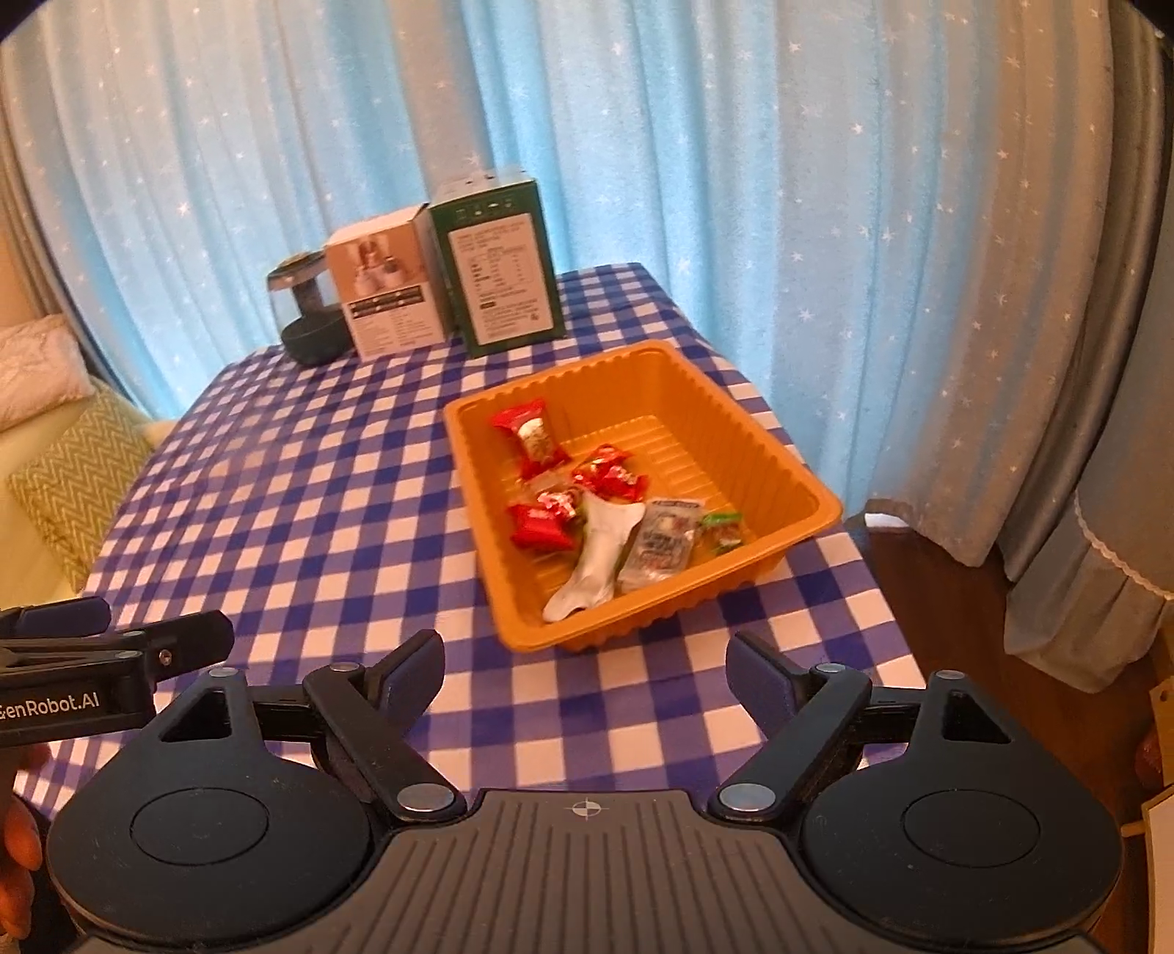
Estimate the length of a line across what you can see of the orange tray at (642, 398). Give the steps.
Real size ≈ 21.7 cm
Edges: (474, 538), (779, 442)
Size in pixels = √((779 − 474)² + (538 − 442)²) = 320 px
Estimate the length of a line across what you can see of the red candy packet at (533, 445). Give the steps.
Real size ≈ 6.1 cm
Edges: (515, 407), (546, 470)
Size in pixels = √((546 − 515)² + (470 − 407)²) = 70 px
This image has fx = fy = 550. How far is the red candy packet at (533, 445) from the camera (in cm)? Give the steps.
Distance from the camera = focal length × real size / size in pixels = 550 × 6.1 / 70 = 47.9 cm
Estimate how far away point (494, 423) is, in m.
0.466
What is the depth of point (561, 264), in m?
0.900
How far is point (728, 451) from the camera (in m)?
0.411
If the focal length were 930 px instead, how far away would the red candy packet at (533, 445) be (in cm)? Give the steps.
Distance from the camera = focal length × real size / size in pixels = 930 × 6.1 / 70 = 81.0 cm
